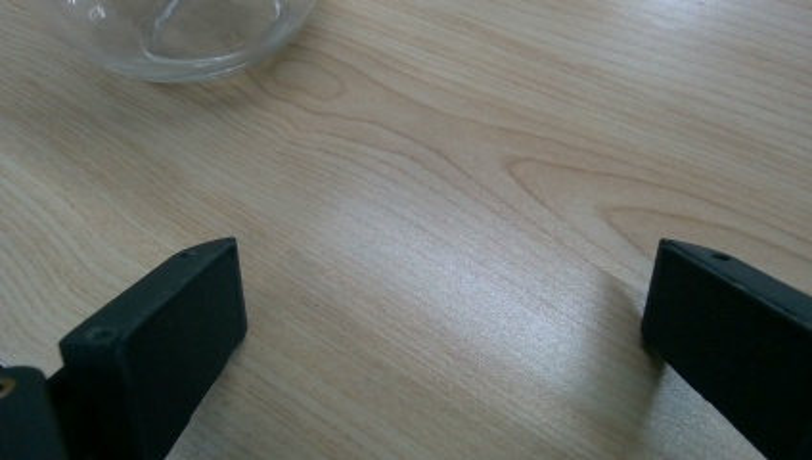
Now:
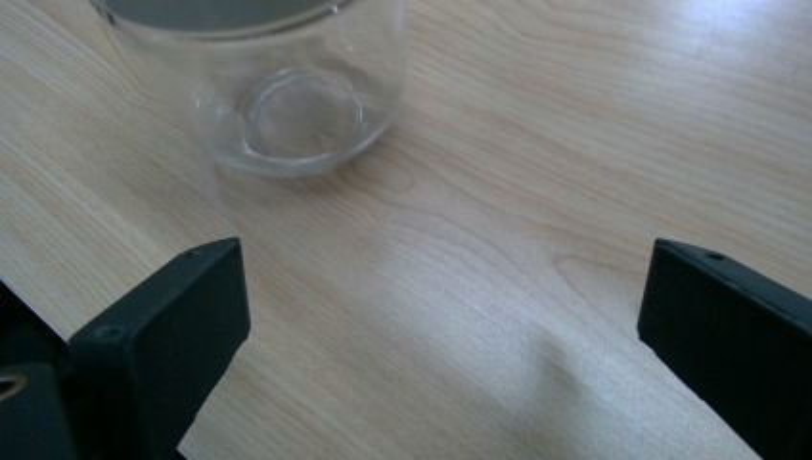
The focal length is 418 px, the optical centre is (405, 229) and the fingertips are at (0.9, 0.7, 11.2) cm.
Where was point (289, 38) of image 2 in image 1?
out of view
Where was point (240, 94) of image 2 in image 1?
[141, 10]
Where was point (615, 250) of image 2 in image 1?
[578, 150]
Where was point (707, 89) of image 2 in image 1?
out of view
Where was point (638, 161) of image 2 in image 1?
[603, 55]
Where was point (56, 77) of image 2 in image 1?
out of view
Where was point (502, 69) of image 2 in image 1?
out of view
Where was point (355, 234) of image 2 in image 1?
[273, 148]
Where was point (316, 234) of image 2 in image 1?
[228, 151]
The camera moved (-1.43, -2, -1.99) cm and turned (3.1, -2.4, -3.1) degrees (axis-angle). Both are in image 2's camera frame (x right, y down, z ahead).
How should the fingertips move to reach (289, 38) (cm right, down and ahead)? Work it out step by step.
Same point in image 1: out of view, so can't triangulate
Depth ≈ 16.3 cm
Right of the camera = (x - centre x) × depth / focal length = (289 - 405) × 16.3 / 418 = -4.5 cm
Down from the camera = (y - centre y) × depth / focal length = (38 - 229) × 16.3 / 418 = -7.4 cm
Offset = (right, down, depth) - fingertips = (-4.5, -7.4, 16.3) - (0.9, 0.7, 11.2) = (-5.4, -8.1, 5.1) cm
Between the fingers? no
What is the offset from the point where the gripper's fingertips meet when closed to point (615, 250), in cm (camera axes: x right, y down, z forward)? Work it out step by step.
Same point in image 1: (578, 150)
Lens distortion: small
With the camera's turn undone = (578, 150) rotated by (-3.1, 2.4, 3.1) degrees = (601, 182)
Parallax in y = 182 - 250 = -68 px
Pixels from centre = 182 - 229 = -47 px
Depth = (focal length × move down - pixels from centre × move ahead) / parallax = (418 × (-2) - (-47) × (-1.99)) / (-68) = (-836 - 93.53) / (-68) = -929.53 / (-68) = 13.7 cm
Right of the camera = (x - centre x) × depth / focal length = (615 - 405) × 13.7 / 418 = 6.9 cm
Down from the camera = (y - centre y) × depth / focal length = (250 - 229) × 13.7 / 418 = 0.7 cm
Offset = (right, down, depth) - fingertips = (6.9, 0.7, 13.7) - (0.9, 0.7, 11.2) = (6.0, 0.0, 2.5) cm
Between the fingers? no
